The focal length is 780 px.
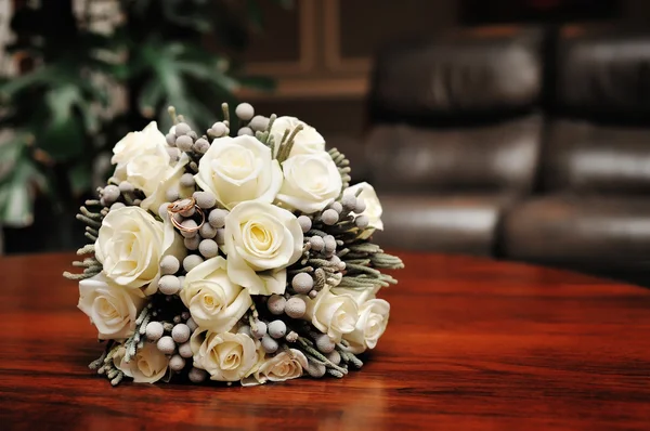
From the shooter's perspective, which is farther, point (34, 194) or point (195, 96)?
point (34, 194)

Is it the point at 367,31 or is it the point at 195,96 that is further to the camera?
the point at 367,31

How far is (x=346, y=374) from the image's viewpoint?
674 mm

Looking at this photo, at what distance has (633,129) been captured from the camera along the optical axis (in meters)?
2.76

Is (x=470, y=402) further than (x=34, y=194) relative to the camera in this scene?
No

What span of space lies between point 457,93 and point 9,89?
1567mm

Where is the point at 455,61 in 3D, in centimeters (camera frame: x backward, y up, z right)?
(-295, 59, 50)

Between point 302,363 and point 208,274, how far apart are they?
0.36 ft

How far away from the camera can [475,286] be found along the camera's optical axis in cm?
111

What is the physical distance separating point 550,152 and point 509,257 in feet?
2.56

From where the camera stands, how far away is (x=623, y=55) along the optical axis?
277 cm

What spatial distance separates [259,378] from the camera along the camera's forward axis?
648 mm

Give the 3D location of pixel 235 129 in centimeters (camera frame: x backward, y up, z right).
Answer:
(-82, 9, -9)

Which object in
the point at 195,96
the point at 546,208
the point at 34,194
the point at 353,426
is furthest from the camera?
the point at 34,194

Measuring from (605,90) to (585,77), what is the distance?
84 millimetres

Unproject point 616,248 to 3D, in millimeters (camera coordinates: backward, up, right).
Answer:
(-2055, -87, 771)

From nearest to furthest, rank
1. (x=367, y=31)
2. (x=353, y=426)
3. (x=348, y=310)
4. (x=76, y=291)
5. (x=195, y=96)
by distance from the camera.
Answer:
1. (x=353, y=426)
2. (x=348, y=310)
3. (x=76, y=291)
4. (x=195, y=96)
5. (x=367, y=31)

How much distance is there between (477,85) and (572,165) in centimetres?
47

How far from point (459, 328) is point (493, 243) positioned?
1403 mm

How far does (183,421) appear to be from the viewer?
1.84 feet

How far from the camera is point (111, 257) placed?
632mm

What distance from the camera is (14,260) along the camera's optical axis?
4.49ft

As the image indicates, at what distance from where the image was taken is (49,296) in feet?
3.45
